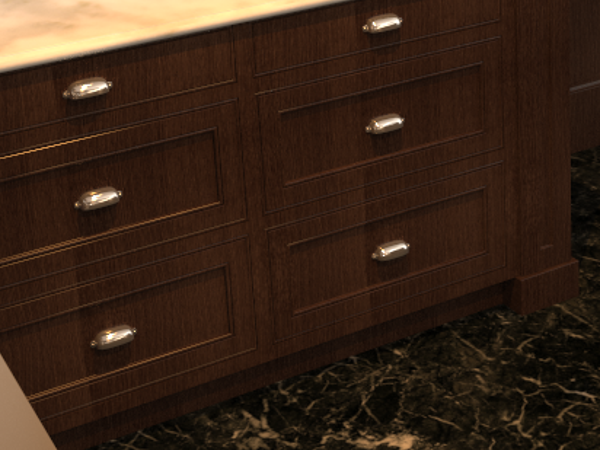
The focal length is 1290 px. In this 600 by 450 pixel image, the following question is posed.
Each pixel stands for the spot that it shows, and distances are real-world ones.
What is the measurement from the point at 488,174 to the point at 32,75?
1142mm

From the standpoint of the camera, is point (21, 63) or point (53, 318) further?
point (53, 318)

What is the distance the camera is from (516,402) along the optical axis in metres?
2.90

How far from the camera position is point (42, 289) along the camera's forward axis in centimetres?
260

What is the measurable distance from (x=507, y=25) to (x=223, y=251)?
824 millimetres

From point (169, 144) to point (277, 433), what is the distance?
2.21 ft

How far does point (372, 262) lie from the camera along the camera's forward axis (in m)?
2.98

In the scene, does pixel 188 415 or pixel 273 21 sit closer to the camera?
pixel 273 21

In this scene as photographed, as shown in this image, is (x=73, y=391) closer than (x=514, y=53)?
Yes

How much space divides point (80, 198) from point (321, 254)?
0.59 m

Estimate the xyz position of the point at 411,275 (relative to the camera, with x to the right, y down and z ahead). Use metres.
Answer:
(0.26, 0.11, 3.04)

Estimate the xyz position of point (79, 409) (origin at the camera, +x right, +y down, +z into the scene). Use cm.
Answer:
(-45, 37, 275)

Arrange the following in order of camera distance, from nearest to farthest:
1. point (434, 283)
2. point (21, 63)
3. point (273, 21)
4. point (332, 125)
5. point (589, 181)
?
point (21, 63) < point (273, 21) < point (332, 125) < point (434, 283) < point (589, 181)

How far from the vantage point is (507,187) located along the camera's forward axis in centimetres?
308

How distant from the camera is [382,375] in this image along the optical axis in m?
3.03

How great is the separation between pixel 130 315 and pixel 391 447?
604mm

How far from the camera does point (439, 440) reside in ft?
9.18

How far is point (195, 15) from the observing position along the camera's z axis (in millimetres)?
2536

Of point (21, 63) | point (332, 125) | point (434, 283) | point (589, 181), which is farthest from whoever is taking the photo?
point (589, 181)

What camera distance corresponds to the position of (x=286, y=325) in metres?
2.92

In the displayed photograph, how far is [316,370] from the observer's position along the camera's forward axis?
306cm

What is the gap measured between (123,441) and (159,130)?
2.30ft

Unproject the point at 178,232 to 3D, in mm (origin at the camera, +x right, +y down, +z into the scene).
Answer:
(-251, 12, 2701)
